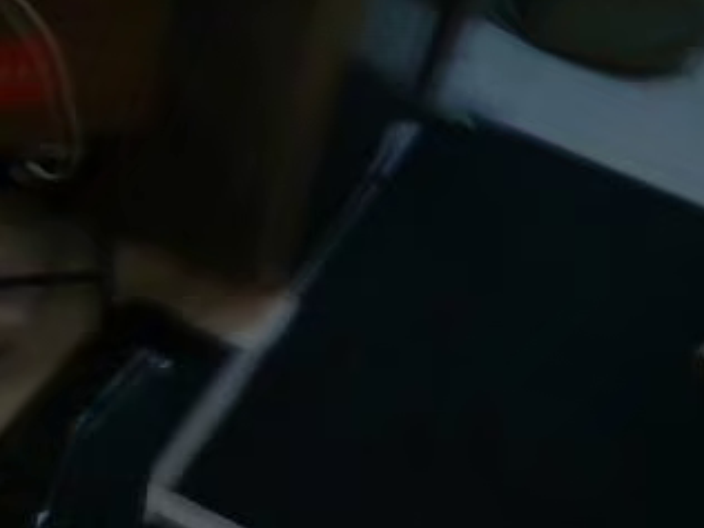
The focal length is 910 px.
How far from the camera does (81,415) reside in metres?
0.087

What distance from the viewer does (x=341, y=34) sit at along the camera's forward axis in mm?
1076

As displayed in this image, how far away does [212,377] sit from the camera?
1.196 meters

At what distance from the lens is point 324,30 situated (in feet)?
3.541

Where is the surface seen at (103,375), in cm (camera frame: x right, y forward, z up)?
(-2.7, 10.1, -1.2)

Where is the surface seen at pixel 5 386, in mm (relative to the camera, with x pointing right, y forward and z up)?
(-413, 1101, -146)

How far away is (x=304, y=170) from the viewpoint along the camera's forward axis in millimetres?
1195

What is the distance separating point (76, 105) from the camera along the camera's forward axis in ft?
2.772

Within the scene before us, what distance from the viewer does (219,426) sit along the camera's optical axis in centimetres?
113.4

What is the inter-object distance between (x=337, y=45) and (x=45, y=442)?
3.406ft

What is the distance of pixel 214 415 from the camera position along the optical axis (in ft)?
3.757

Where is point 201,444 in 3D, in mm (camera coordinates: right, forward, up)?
(-179, 1106, -216)

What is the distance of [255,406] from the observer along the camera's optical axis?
1174 millimetres
